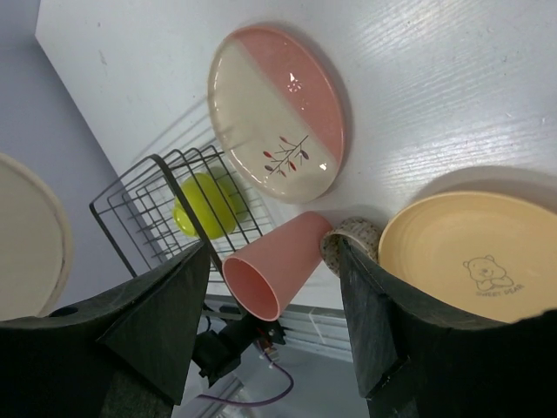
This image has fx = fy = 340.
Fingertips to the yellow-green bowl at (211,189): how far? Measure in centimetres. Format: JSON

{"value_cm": 37.5}

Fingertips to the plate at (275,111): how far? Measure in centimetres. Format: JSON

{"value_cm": 27.7}

